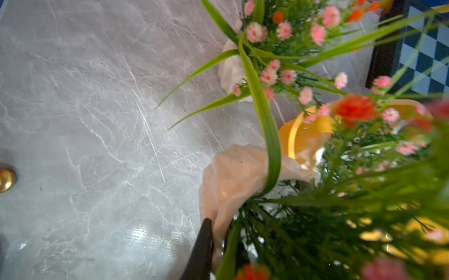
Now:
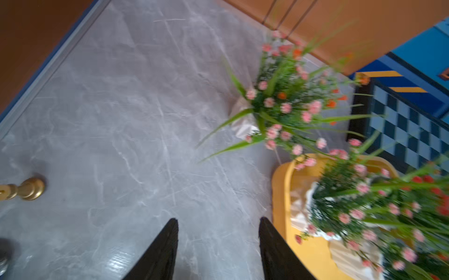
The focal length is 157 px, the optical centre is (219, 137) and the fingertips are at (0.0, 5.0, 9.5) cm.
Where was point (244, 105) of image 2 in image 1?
[230, 47]
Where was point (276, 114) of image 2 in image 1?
[272, 47]
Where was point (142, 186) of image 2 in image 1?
[124, 165]
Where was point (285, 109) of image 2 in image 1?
[283, 32]
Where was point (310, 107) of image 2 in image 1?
[322, 17]
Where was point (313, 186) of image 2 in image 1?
[324, 145]
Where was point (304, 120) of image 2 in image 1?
[314, 42]
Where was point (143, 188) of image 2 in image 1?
[125, 166]
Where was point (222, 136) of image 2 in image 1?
[211, 98]
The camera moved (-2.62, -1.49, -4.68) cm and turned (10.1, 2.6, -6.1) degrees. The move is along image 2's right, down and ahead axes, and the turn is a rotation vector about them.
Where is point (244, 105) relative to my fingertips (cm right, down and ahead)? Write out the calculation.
Same point in image 1: (230, 47)
Lens distortion: small, but non-square pixels can throw off triangulation
Estimated depth ≈ 25.2 cm
Right of the camera ≈ 3.9 cm
Down from the camera ≈ -4.9 cm
From the fingertips = (right, down, depth) - fingertips = (3.9, -4.9, 25.2) - (0.0, 5.0, 9.5) = (3.9, -9.9, 15.7) cm
Between the fingers? no
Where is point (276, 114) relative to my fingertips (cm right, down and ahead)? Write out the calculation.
Same point in image 1: (272, 47)
Lens distortion: small
Corrected for the turn = (272, 47) rotated by (-10.1, -2.6, 6.1) degrees = (268, 87)
Parallax in y = 87 - 114 = -27 px
Pixels from centre = 87 - 137 = -50 px
Depth = (focal length * move down - pixels from centre * move ahead) / parallax = (157 * (-1.49) - (-50) * (-4.68)) / (-27) = (-233.93 - 234) / (-27) = -467.93 / (-27) = 17.3 cm
Right of the camera ≈ 6.2 cm
Down from the camera ≈ -2.4 cm
From the fingertips = (right, down, depth) - fingertips = (6.2, -2.4, 17.3) - (0.0, 5.0, 9.5) = (6.2, -7.4, 7.8) cm
Between the fingers? no
